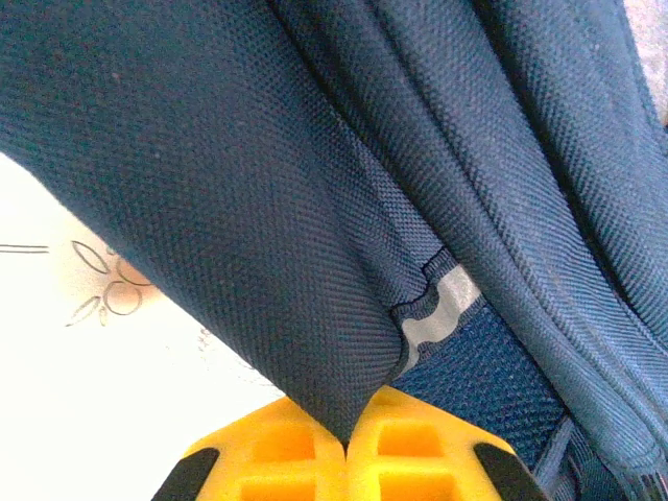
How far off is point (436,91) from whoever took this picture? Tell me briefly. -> The camera is 74 millimeters from point (436,91).
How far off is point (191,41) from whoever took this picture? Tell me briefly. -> The camera is 60 millimeters from point (191,41).
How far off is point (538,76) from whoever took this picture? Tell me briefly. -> The camera is 78 millimeters from point (538,76).
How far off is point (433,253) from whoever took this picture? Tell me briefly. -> The camera is 94 millimeters from point (433,253).
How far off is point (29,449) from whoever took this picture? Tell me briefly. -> The camera is 103 millimeters from point (29,449).
